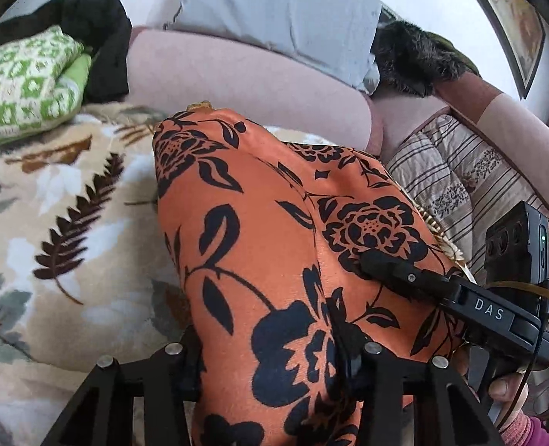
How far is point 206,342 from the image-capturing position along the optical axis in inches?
2.93

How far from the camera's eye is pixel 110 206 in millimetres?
226

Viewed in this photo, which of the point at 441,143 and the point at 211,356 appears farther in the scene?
the point at 441,143

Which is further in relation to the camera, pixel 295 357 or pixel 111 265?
pixel 111 265

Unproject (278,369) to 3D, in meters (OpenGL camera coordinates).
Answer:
(0.002, -0.047, -0.065)

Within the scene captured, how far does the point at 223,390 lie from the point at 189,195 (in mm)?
90

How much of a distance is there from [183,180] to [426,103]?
849mm

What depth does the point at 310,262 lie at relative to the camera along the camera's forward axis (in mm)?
103

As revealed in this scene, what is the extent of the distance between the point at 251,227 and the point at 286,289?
30 millimetres

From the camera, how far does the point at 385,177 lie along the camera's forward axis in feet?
0.677

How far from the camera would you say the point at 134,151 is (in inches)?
11.76

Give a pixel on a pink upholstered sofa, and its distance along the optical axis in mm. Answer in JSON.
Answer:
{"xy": [256, 82], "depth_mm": 442}

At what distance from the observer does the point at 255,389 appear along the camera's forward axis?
0.200 feet

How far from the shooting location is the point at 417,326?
5.02 inches

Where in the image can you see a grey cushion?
[271,17]

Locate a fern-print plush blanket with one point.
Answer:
(60, 225)

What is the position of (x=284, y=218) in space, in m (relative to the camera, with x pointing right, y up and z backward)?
(0.005, 0.002, -0.112)

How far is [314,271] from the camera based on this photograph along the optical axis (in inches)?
4.05

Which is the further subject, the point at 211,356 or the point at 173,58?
the point at 173,58

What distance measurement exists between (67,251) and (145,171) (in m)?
0.153
